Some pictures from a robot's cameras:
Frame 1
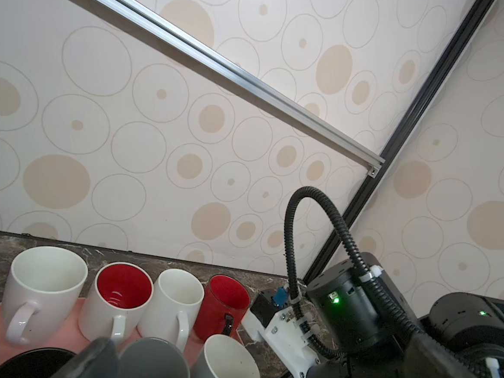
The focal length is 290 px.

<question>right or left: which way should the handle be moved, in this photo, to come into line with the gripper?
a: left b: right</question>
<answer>b</answer>
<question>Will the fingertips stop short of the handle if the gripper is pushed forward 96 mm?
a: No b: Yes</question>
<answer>b</answer>
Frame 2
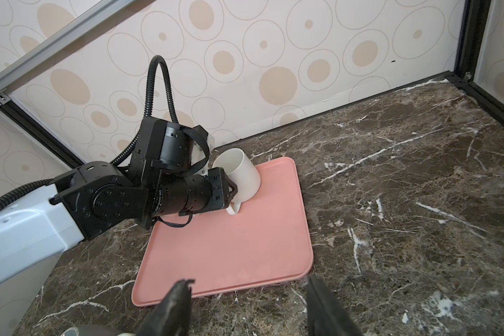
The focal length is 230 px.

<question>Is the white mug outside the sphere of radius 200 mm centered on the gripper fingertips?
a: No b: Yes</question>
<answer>b</answer>
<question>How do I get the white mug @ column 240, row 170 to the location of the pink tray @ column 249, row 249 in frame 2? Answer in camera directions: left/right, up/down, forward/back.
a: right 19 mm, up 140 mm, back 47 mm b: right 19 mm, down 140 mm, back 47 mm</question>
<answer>b</answer>
